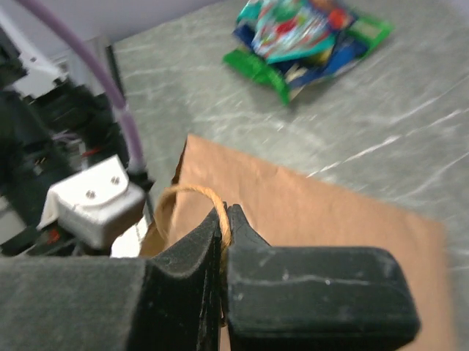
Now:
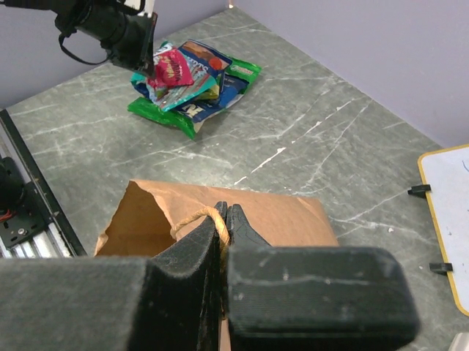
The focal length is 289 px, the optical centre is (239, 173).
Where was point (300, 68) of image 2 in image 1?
[447, 35]
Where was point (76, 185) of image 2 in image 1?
[158, 133]
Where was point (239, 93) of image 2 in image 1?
[355, 59]
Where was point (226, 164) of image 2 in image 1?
[318, 143]
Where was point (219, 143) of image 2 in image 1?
[316, 116]
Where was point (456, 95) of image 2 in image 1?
out of view
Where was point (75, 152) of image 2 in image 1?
[163, 99]
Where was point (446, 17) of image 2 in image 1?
out of view
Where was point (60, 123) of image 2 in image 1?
[155, 65]
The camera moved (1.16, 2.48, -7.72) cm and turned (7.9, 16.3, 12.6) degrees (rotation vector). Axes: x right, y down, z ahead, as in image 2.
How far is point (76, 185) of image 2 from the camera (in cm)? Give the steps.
Same point in image 1: (158, 133)
Lens distortion: small
Without the rotation = (158, 133) rotated by (-7.9, -16.3, -12.6) degrees = (57, 201)
Shift in x = 57 − 76 = -19 px
Pixels from centre = 57 − 239 = -182 px
Depth = (focal length × move right − pixels from centre × move ahead) / shift = (289 × 1.16 − (-182) × (-7.72)) / (-19) = (335.24 − 1405.04) / (-19) = -1069.8 / (-19) = 56.3 cm
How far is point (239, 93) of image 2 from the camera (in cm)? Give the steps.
Same point in image 1: (355, 59)
Lens distortion: small
Without the rotation = (355, 59) rotated by (-7.9, -16.3, -12.6) degrees = (244, 96)
Shift in x = 244 − 239 = 5 px, too small to triangulate
Estimated depth ≈ 68.9 cm
